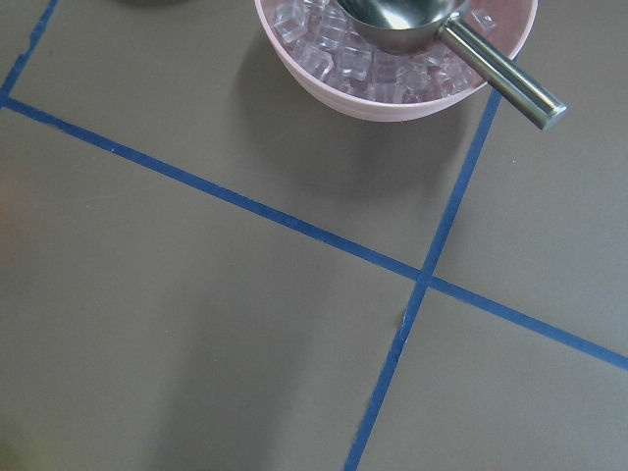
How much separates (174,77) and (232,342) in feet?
0.783

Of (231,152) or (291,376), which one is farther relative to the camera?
(231,152)

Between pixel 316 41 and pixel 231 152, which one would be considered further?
pixel 231 152

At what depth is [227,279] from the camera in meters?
0.379

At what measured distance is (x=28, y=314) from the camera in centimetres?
37.3

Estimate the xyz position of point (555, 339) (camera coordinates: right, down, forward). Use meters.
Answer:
(0.199, 0.087, 0.375)

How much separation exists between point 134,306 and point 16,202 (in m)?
0.138

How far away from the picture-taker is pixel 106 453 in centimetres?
35.8

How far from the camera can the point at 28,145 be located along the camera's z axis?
39.4cm

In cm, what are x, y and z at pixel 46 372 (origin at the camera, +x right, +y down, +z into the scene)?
(-21.7, 11.2, 36.6)

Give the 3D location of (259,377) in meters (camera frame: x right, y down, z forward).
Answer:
(-0.045, 0.116, 0.368)

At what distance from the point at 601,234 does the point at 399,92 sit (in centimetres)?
21.4

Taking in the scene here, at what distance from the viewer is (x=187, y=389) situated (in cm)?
36.6

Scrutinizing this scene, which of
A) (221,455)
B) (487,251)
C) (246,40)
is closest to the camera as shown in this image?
(221,455)

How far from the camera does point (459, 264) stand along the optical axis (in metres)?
0.383

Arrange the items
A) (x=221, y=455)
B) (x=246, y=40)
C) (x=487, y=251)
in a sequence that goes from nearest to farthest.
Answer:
(x=221, y=455) < (x=487, y=251) < (x=246, y=40)

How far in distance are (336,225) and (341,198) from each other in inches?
0.93

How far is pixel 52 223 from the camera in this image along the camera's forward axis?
38.4 cm

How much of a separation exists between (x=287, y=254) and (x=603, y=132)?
30.0 cm

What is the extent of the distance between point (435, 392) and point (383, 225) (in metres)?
0.143

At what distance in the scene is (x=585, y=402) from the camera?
36.8 centimetres

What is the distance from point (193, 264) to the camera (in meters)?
0.380
